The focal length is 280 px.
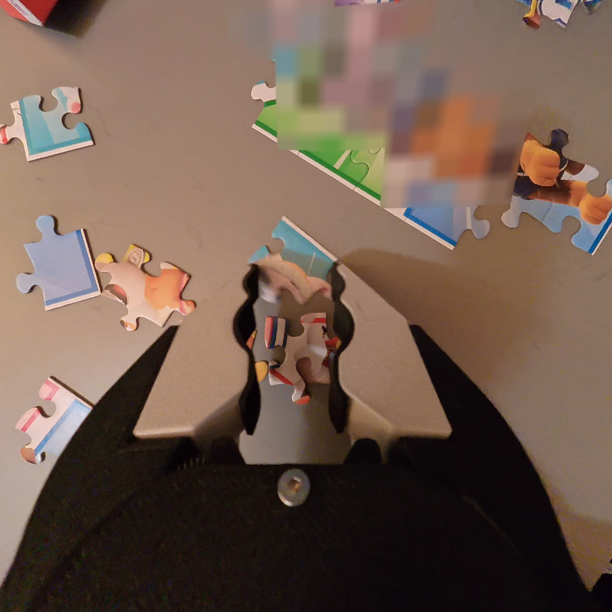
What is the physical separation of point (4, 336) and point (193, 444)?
166 mm

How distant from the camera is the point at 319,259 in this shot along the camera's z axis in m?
0.15

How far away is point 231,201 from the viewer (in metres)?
0.15

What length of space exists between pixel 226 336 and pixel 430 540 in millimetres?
69

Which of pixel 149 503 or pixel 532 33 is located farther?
pixel 532 33

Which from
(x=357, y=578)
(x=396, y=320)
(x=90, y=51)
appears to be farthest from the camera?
(x=90, y=51)

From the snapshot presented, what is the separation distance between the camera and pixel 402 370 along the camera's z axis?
0.08 metres

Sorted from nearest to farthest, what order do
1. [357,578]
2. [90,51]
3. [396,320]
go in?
[357,578]
[396,320]
[90,51]

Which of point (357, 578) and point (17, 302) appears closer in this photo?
point (357, 578)

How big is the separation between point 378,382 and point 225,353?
0.148 feet

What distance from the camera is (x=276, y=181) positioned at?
151mm

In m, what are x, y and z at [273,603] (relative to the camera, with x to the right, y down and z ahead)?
(-0.005, 0.041, 0.039)

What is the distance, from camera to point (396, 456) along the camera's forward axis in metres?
0.07

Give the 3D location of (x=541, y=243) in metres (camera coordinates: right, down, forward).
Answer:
(0.130, -0.035, 0.156)

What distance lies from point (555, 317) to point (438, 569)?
0.549 feet

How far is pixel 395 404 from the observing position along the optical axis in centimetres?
7.1

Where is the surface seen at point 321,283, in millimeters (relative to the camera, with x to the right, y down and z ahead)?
(8, -13, 153)

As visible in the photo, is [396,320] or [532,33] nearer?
[396,320]

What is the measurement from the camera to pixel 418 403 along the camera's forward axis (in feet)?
0.23

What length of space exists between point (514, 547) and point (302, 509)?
0.117ft

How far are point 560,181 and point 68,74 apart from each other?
279 mm

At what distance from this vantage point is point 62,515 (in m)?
0.05

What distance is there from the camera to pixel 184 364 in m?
0.08
